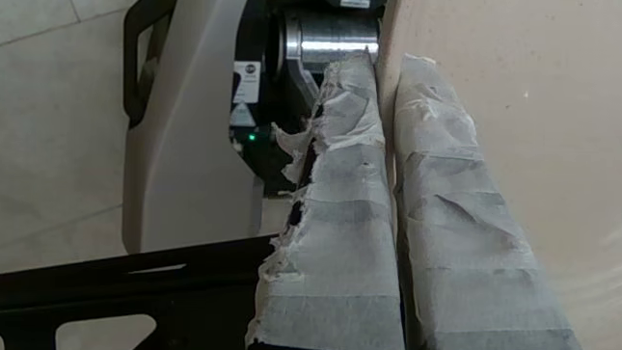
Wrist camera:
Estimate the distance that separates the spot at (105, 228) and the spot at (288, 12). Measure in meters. roughly 0.554 meters
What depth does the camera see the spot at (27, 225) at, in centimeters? 109.8 centimeters from the camera.
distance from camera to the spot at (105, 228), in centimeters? 114.3 centimeters.
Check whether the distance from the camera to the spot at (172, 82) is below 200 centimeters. Yep.
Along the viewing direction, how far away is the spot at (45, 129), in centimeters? The depth is 102.8 centimeters.
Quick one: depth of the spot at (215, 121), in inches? Estimated at 32.5 inches.
